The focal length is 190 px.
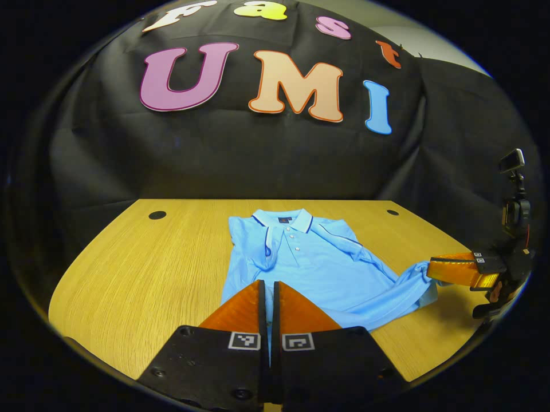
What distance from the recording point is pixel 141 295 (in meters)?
0.186

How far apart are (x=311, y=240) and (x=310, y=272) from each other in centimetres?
10.8

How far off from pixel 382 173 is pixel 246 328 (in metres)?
0.805

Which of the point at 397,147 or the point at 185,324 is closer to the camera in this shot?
the point at 185,324

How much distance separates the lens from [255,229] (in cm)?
39.6

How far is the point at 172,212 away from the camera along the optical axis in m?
0.453

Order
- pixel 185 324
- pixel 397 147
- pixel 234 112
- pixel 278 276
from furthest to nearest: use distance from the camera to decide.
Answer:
1. pixel 397 147
2. pixel 234 112
3. pixel 278 276
4. pixel 185 324

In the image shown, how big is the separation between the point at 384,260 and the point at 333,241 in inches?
4.87

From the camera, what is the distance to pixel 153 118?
1.333 feet

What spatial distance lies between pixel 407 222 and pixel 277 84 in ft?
2.152

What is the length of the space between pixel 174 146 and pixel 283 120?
0.344 meters

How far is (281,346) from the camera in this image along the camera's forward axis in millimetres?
60

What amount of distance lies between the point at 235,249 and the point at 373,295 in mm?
260

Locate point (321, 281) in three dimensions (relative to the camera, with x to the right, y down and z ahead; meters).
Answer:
(0.075, 0.137, 0.264)

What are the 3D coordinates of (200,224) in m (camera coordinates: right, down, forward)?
(-0.178, 0.050, 0.409)

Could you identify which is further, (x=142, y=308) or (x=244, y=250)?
(x=244, y=250)

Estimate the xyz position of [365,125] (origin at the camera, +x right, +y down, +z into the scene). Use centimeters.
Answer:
(34.5, -35.0, 57.4)

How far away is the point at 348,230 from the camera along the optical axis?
43.0 centimetres

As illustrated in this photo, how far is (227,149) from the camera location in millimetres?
513

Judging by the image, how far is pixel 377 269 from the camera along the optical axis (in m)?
0.286

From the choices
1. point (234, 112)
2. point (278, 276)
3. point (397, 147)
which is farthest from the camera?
point (397, 147)

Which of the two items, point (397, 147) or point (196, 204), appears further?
point (397, 147)

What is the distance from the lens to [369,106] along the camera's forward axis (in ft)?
1.778
